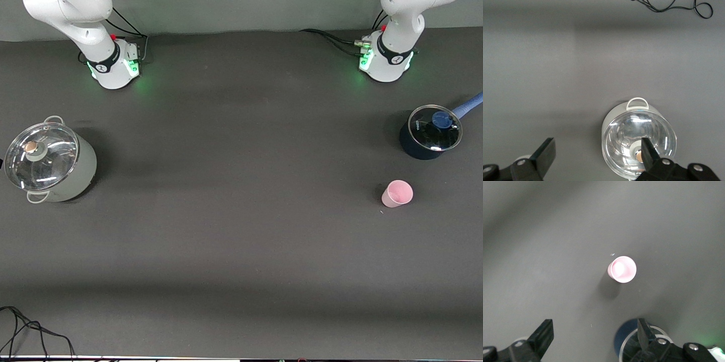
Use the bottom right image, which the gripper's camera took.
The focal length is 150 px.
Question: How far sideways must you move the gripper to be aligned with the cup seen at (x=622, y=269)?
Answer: right by 65 millimetres

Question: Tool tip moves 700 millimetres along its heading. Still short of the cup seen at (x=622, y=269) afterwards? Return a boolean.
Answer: false

